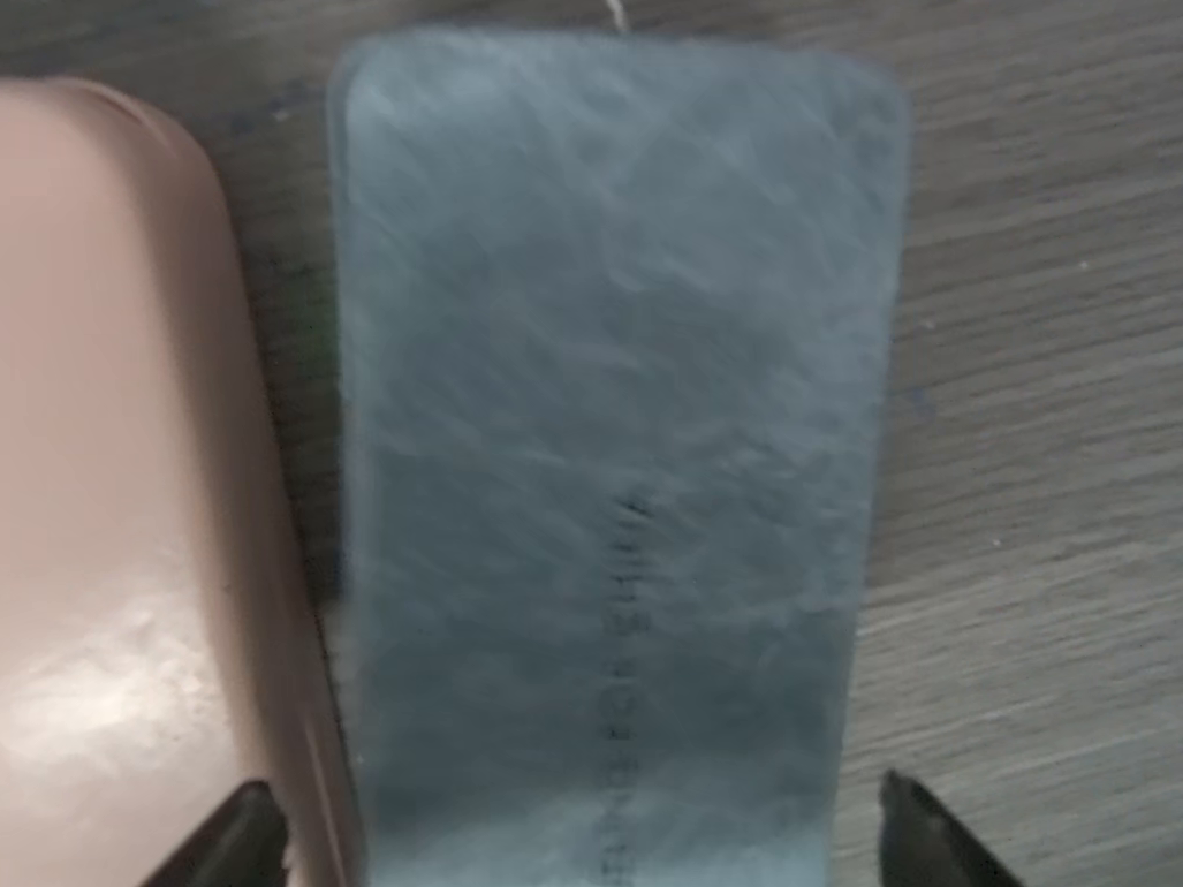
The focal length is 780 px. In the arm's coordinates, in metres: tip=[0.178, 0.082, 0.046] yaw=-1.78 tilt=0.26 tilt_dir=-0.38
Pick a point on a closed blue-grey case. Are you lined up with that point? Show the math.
Closed blue-grey case: at (609, 457)
Spot straight below the gripper: (610, 816)
Gap right in the picture ≈ -0.001 m
Gap up in the picture ≈ 0.043 m
Picture right, in the arm's axes = (cos(yaw), sin(yaw)) = (cos(-1.78), sin(-1.78)) = (-0.208, -0.978)
Picture up, in the arm's axes = (-sin(yaw), cos(yaw)) = (0.978, -0.208)
Move = gap right × picture right + gap up × picture up = -0.001 × (-0.208, -0.978) + 0.043 × (0.978, -0.208) = (0.042, -0.008) m
New position = tip + move = (0.178, 0.082) + (0.042, -0.008) = (0.220, 0.074) m
Distance to move = √(0.042² + (-0.008)²) = 0.043 m
Lined up (within 0.02 m)? 0.043 ≥ 0.02, so no
